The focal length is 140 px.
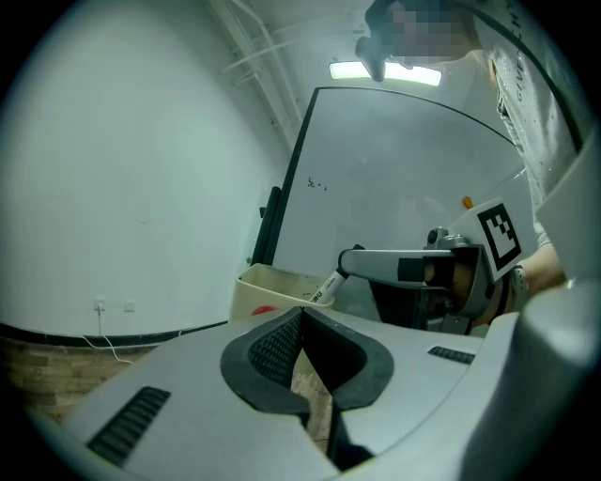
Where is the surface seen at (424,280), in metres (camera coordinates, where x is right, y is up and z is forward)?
(0.112, -0.037, 0.101)

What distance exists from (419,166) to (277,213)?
1.162 feet

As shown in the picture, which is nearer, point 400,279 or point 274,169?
point 400,279

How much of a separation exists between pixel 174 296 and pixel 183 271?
250mm

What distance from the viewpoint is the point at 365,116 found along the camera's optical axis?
33.0 centimetres

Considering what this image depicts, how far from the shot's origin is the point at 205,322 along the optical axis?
127.4cm

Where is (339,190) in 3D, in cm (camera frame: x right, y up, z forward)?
(8.1, 10.2, 27.9)

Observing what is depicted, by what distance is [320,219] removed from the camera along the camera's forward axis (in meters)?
0.270

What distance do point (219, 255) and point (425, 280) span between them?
1.684 metres

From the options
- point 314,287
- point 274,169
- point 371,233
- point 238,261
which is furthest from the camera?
point 274,169

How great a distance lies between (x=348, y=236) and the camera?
252 millimetres

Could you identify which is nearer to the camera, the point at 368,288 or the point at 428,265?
the point at 428,265

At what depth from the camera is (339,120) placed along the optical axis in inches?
13.35

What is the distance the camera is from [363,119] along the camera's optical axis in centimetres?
32.6

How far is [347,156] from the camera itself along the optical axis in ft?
0.978

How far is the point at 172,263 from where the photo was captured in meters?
0.996

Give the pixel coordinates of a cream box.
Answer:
(273, 290)

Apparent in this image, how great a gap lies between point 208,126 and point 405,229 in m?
1.790

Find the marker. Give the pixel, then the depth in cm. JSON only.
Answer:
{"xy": [327, 286], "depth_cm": 14.5}
